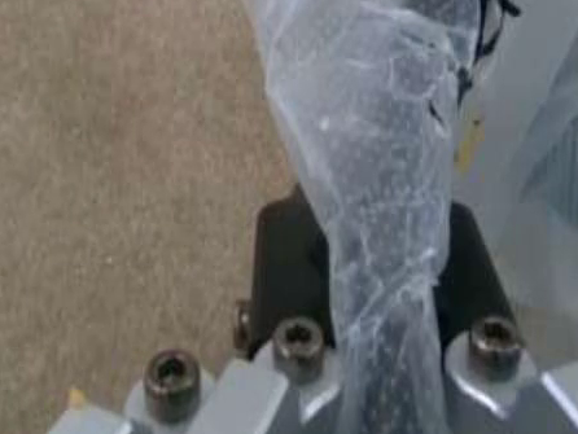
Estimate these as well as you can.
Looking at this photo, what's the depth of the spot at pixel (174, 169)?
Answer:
15.7 in.
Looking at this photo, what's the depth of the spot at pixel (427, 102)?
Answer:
4.1 in.
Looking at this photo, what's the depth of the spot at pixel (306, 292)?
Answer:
4.4 in.
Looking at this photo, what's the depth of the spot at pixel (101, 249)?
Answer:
14.4 in.
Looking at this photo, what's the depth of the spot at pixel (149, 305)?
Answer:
14.1 in.
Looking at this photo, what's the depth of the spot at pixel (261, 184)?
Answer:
16.0 in.
